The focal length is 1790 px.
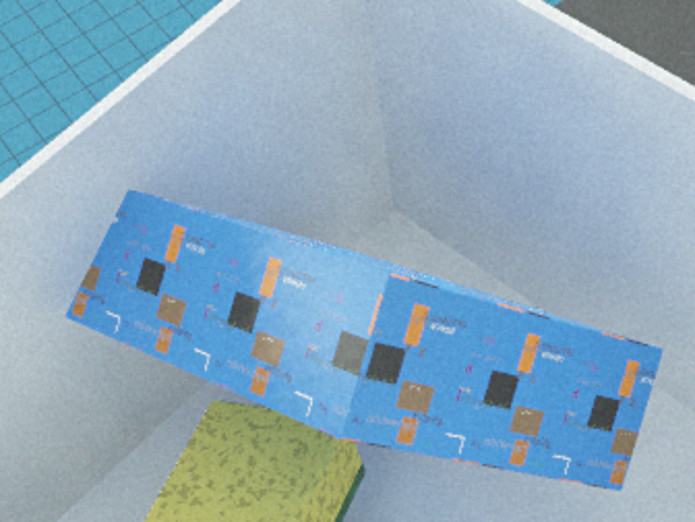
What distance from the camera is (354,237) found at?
0.936 meters

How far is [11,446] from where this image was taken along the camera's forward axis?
0.799m

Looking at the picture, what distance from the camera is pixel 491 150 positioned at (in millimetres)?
833

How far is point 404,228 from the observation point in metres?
0.944

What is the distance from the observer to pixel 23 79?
84.80 inches

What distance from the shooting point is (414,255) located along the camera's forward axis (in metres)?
0.933

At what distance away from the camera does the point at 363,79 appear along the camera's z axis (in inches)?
33.82

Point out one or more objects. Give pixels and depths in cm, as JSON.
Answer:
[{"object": "sponge", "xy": [249, 520], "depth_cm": 78.5}, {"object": "box", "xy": [369, 344], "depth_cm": 64.1}]

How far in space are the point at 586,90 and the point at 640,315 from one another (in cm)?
14.0

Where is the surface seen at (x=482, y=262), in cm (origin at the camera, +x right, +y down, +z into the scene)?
(6.9, 0.0, 91.8)

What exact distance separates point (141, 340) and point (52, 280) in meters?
0.052

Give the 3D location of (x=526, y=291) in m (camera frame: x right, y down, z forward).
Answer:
(0.089, 0.015, 0.904)

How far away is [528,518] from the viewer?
83.9 centimetres
